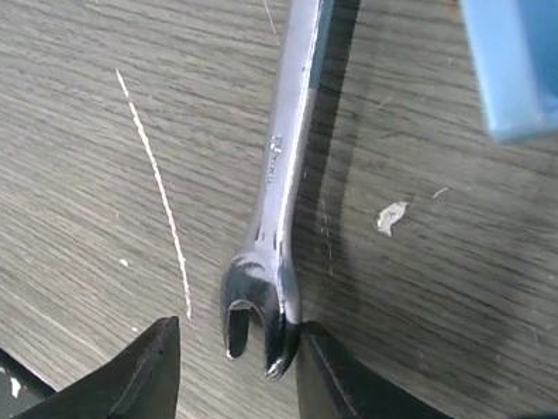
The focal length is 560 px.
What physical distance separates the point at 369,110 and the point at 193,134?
0.053 m

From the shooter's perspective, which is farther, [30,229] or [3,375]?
[3,375]

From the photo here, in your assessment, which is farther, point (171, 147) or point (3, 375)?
point (3, 375)

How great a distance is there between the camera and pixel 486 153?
123 mm

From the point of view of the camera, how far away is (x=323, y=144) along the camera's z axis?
142 millimetres

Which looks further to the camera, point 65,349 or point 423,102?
point 65,349

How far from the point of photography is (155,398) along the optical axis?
0.104 m

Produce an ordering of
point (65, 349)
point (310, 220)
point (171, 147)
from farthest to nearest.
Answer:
point (65, 349) > point (171, 147) > point (310, 220)

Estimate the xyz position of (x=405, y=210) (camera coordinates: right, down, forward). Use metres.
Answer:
(0.030, 0.001, 0.133)

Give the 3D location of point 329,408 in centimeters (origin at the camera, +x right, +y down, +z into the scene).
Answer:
(0.8, 3.3, 8.9)

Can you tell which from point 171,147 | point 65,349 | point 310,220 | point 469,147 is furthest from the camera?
point 65,349

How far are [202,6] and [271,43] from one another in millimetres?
25

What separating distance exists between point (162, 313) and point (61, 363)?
0.062 m

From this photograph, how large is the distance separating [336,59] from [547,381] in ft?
0.288

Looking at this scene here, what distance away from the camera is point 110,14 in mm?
174

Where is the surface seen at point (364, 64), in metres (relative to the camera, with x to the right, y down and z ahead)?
(0.020, -0.034, 0.135)

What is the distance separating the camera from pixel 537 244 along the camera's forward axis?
11.9cm

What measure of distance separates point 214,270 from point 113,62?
2.86 inches

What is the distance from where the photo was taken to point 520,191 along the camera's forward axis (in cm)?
12.0

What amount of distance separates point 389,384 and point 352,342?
4.7 centimetres

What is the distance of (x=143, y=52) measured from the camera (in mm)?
169

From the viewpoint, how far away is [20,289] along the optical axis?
215mm

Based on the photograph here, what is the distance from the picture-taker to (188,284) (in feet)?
0.556
